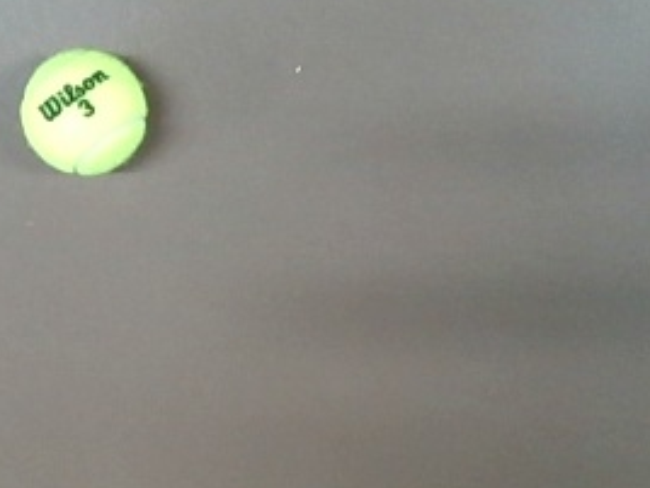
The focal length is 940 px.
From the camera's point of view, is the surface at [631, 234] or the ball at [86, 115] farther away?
The surface at [631, 234]
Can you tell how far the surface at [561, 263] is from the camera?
58.7 cm
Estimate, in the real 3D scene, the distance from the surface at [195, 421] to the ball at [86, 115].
20.8 cm
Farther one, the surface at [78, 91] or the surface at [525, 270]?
The surface at [525, 270]
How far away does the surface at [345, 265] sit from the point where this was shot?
57.4 cm
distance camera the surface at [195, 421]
58.3 cm
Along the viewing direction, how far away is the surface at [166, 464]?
58.6 cm
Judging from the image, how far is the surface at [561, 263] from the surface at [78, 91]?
30.2 cm
